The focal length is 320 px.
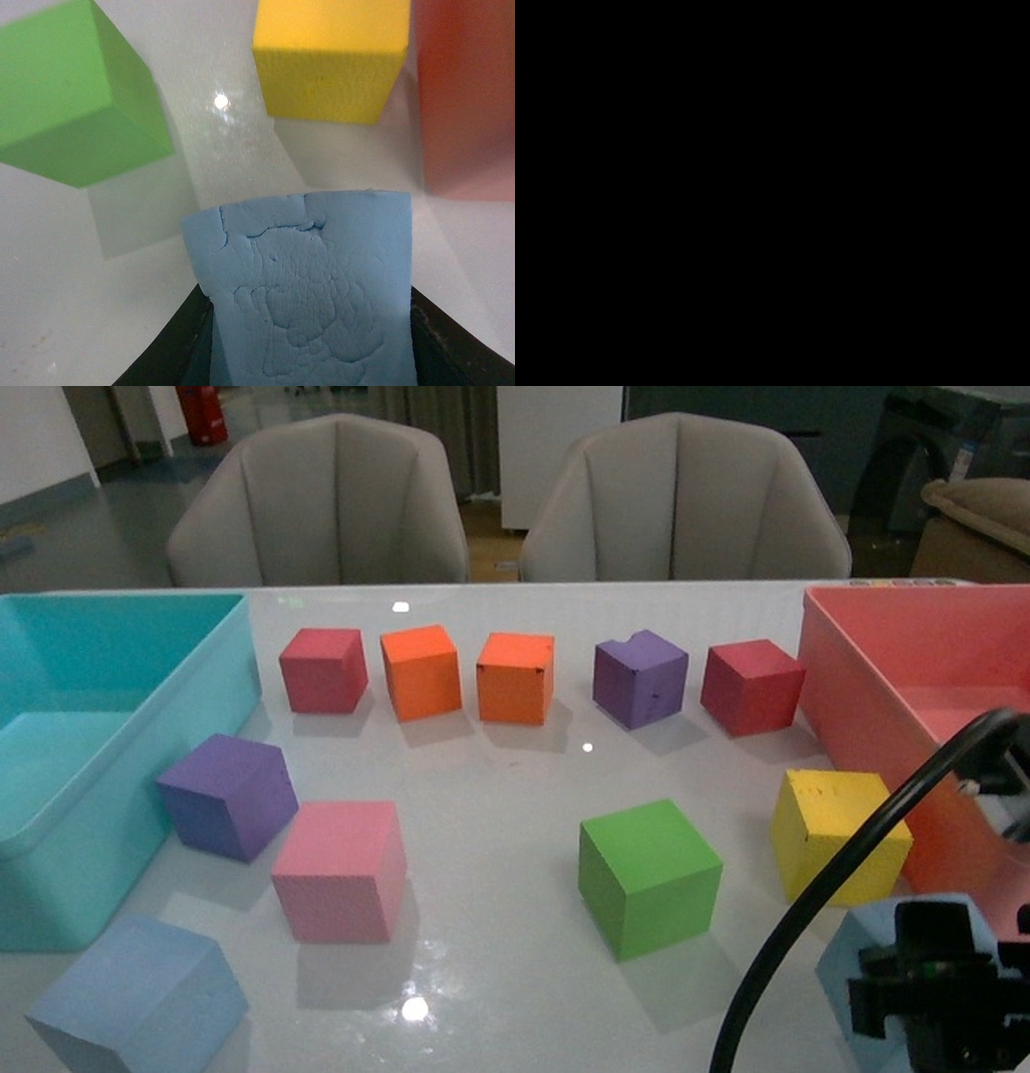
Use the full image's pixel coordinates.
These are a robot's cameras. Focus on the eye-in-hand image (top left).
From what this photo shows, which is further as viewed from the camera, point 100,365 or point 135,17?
point 135,17

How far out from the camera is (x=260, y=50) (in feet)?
0.419

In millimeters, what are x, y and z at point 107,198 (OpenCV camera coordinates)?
(-90, 1, 190)

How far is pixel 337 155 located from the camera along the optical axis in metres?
0.178

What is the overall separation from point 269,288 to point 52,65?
0.130 meters

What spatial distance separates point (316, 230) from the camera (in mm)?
78

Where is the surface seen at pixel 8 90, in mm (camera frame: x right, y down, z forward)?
(-106, -45, 134)

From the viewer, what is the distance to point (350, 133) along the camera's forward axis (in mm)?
179

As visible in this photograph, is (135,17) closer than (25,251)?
No

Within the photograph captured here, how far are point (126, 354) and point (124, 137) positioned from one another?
0.374ft

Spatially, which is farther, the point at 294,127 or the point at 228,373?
the point at 294,127

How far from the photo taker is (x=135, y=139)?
0.157 metres

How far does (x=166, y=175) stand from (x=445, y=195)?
0.151m

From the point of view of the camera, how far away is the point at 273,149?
185mm

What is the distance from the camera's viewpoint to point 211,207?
183 millimetres

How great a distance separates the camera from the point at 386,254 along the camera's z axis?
0.076 metres

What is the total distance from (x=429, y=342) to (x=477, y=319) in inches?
4.32

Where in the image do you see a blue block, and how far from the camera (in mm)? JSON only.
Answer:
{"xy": [306, 299], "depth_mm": 77}
